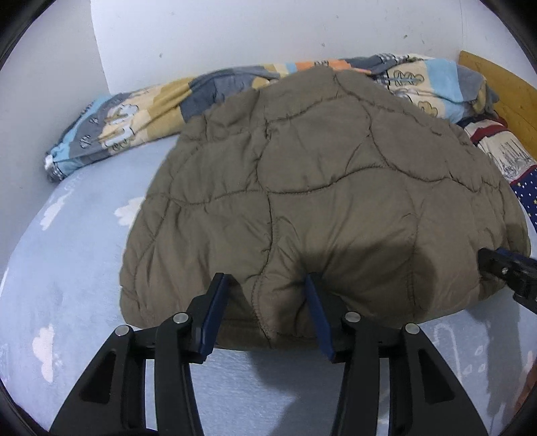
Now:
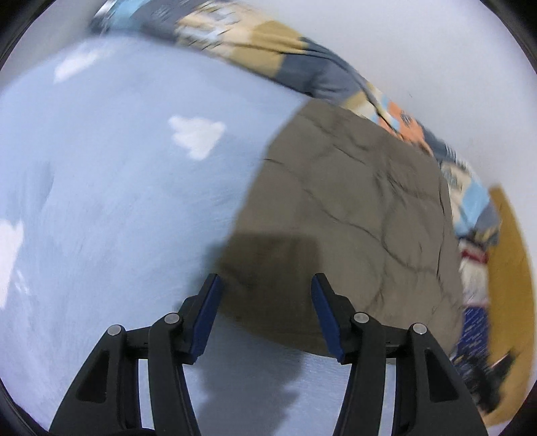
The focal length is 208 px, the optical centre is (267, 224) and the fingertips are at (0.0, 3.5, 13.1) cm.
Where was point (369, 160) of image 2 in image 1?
[245, 126]
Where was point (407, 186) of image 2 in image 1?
[289, 113]
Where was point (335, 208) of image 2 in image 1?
[196, 194]
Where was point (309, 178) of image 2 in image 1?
[172, 188]
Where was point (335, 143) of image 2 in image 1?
[204, 140]
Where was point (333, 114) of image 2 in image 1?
[201, 120]
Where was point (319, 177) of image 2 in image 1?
[182, 180]
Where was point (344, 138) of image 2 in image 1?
[214, 129]
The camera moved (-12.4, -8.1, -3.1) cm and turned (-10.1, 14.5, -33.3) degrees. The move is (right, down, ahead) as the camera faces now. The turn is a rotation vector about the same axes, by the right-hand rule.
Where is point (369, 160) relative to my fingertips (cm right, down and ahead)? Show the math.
Same point in image 1: (245, 126)
Lens distortion: too large to triangulate
Depth by eye ~ 21.2 cm
Right of the camera ~ 12.0 cm
Down from the camera ~ -7.5 cm
Offset = (right, down, depth) - fingertips = (12.0, -7.5, 21.2) - (0.0, 3.5, 13.1) = (12.0, -11.0, 8.1) cm
Is that point where the fingertips would close? no
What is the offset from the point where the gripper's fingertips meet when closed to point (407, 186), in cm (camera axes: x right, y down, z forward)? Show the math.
Same point in image 1: (289, 113)
Lens distortion: large, but it mostly cancels out here
With the camera's turn undone = (289, 113) rotated by (10.1, -14.5, 33.3) degrees = (311, 86)
Shift in y = 86 - 186 = -100 px
Pixels from centre = 86 - 224 = -138 px
Depth = (focal length * move down - pixels from centre * move ahead) / shift = (208 * (-8.1) - (-138) * (-3.1)) / (-100) = (-1684.8 - 427.8) / (-100) = -2112.6 / (-100) = 21.1 cm
Right of the camera ~ 17.5 cm
Down from the camera ~ -4.7 cm
Offset = (right, down, depth) - fingertips = (17.5, -4.7, 21.1) - (0.0, 3.5, 13.1) = (17.5, -8.2, 8.0) cm
Is that point where the fingertips would close? no
